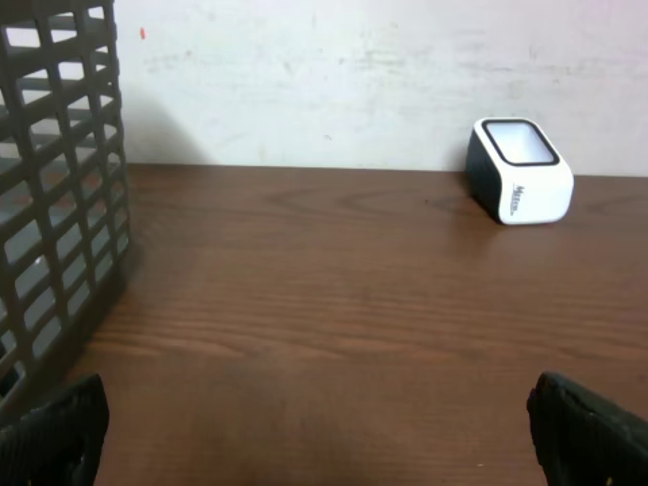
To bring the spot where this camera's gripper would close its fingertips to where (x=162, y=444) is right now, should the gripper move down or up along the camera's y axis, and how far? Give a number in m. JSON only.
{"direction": "down", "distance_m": 0.086}

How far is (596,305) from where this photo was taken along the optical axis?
0.386 metres

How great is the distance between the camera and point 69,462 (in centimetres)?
8.5

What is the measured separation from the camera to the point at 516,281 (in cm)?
40.9

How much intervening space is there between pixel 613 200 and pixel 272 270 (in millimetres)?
461

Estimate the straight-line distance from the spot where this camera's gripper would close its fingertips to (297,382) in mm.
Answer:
215

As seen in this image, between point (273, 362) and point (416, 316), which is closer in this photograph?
point (273, 362)

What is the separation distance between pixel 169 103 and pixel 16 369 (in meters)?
0.398

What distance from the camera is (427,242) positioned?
461mm

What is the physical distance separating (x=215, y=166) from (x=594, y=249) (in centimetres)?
46.8

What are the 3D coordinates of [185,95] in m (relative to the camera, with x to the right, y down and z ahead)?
(-0.177, -0.189, 0.555)

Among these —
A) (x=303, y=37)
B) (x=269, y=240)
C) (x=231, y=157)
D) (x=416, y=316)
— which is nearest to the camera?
(x=416, y=316)

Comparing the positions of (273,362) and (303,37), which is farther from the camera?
(303,37)

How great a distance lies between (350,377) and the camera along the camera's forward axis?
1.004 feet

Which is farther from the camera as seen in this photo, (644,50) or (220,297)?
(644,50)

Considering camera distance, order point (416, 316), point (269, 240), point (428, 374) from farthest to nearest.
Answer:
1. point (269, 240)
2. point (416, 316)
3. point (428, 374)

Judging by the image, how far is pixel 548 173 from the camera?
0.474m

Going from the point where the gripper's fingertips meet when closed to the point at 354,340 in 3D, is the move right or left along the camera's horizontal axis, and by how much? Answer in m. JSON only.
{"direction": "right", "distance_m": 0.026}

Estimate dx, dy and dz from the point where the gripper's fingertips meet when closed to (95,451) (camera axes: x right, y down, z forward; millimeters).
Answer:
(-46, 11, -3)

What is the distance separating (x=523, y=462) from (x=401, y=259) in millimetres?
208

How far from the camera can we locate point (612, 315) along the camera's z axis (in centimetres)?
37.5

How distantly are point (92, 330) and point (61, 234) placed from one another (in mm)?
95

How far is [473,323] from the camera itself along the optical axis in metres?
0.359

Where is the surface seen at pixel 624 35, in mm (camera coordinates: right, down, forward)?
(366, -253, 537)

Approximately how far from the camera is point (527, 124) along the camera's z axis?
1.735 ft

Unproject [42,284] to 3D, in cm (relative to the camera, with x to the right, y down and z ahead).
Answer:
(-17.0, 2.5, 26.0)

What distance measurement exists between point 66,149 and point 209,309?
0.159 meters
